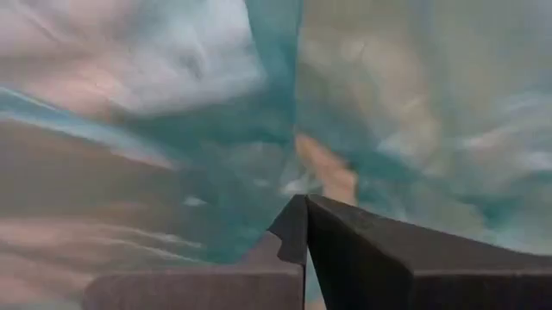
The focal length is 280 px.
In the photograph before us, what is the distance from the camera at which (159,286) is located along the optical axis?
3.7 centimetres

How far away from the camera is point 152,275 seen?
36mm

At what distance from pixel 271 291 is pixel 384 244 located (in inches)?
1.12

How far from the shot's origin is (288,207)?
0.303 feet

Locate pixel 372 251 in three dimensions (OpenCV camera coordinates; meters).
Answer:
(0.019, 0.019, 0.056)

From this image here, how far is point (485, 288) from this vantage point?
0.03 meters

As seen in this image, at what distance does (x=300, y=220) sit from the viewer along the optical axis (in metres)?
0.08

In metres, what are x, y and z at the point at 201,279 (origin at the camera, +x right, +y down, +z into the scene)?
(-0.010, 0.016, 0.036)

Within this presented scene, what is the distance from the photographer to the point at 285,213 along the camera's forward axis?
0.09m

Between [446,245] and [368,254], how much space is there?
0.049ft

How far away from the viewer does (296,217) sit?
8.4 centimetres

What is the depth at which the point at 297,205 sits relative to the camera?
3.70 inches

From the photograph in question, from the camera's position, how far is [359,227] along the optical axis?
65 mm

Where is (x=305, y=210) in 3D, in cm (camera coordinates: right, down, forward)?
(0.9, 1.7, 9.0)
